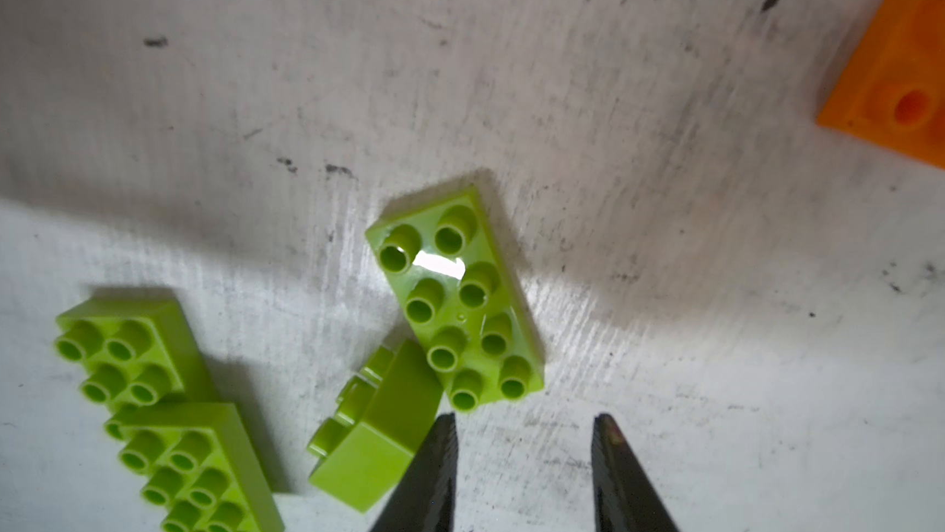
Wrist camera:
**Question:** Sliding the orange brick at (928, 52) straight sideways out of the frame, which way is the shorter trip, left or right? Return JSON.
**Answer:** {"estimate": "right"}

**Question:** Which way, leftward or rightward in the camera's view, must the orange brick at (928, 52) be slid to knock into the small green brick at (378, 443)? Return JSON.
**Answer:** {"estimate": "leftward"}

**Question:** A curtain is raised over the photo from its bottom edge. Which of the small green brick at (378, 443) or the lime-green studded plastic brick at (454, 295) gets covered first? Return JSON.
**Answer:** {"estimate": "the small green brick"}

